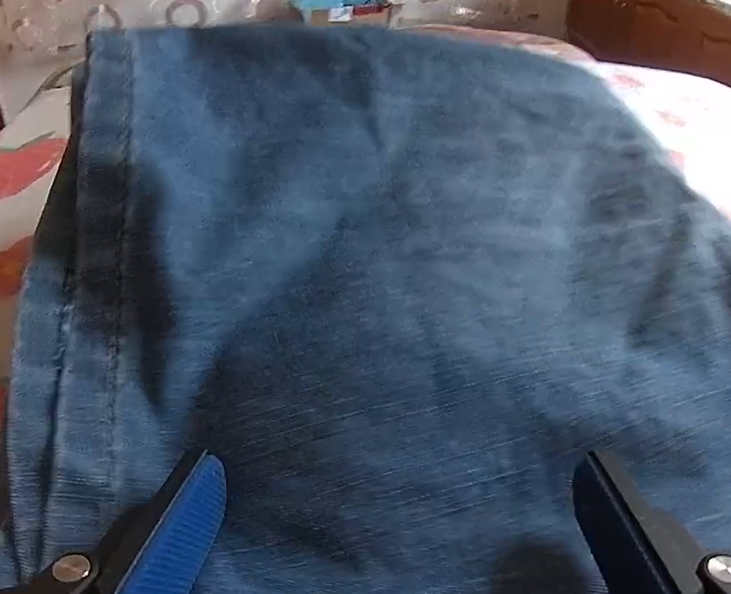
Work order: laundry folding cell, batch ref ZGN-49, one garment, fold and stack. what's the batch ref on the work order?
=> ZGN-49
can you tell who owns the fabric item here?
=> No, the photo doesn't show that.
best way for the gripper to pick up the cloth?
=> Pinch a fold or edge, then lift slowly.
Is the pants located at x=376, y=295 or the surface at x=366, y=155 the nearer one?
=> the pants located at x=376, y=295
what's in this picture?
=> A piece of blue denim-like fabric with a stitched edge lies over a light surface with a red pattern, with two gripper fingers at the bottom of the frame.
